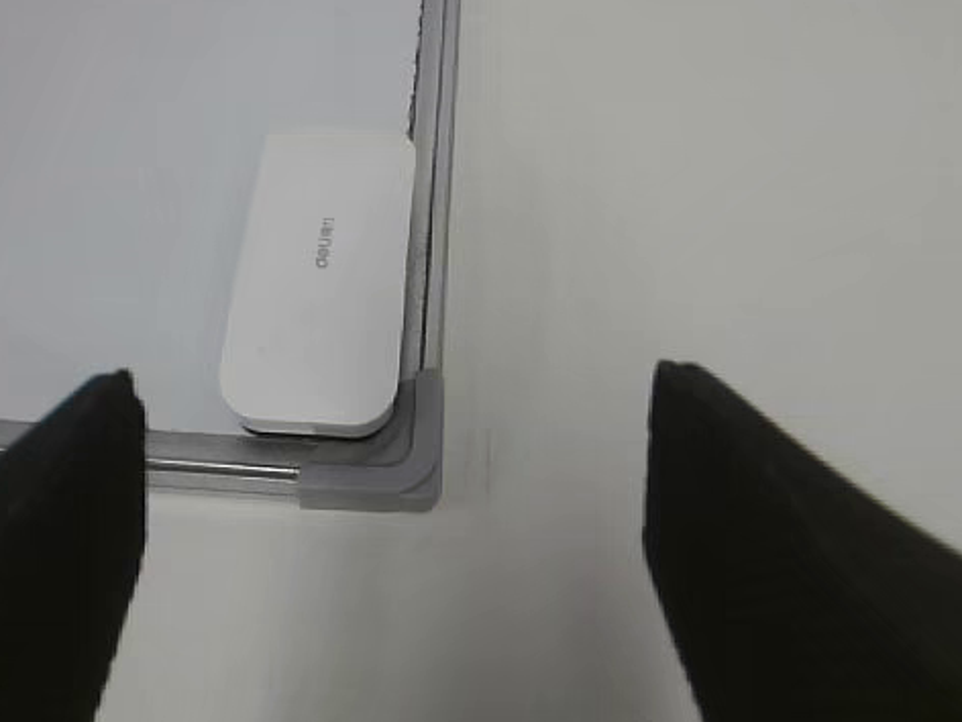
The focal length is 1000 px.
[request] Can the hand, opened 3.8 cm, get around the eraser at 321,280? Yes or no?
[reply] no
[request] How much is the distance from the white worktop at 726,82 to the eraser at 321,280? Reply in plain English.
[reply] The distance of the white worktop at 726,82 from the eraser at 321,280 is about 22.1 cm.
